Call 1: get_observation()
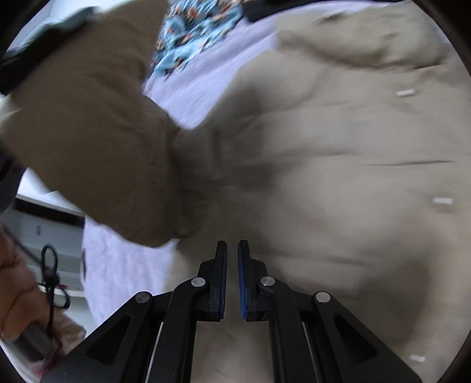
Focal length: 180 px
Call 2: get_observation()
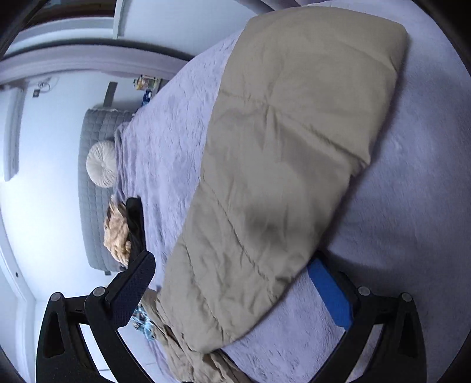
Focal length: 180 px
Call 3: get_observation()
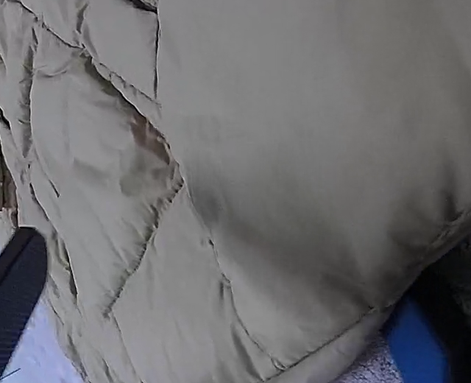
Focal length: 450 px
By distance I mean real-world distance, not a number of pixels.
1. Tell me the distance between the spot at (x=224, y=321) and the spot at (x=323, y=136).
7.4 cm
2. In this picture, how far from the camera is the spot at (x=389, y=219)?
7.6 cm
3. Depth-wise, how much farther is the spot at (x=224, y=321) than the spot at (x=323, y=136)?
5.3 cm
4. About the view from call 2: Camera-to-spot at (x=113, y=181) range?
123.2 cm
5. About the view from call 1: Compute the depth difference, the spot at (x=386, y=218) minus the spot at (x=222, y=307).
2.3 cm
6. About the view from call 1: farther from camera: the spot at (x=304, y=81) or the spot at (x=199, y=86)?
the spot at (x=199, y=86)
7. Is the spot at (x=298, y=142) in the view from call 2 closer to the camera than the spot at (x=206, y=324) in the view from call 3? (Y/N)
Y
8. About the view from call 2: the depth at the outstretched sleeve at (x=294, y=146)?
10.5 cm
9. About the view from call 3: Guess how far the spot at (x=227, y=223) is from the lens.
11.6 cm
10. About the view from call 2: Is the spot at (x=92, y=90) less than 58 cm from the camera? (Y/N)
N
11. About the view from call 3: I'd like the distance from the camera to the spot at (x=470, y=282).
9.7 cm
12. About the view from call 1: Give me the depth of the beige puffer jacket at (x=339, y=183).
11.1 cm
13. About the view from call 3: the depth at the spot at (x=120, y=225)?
18.6 cm
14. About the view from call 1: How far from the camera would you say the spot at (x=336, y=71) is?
11.3 cm
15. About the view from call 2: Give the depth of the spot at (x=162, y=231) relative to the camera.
39.4 cm
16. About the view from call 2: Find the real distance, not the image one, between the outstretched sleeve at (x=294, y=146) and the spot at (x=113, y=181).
148.9 cm
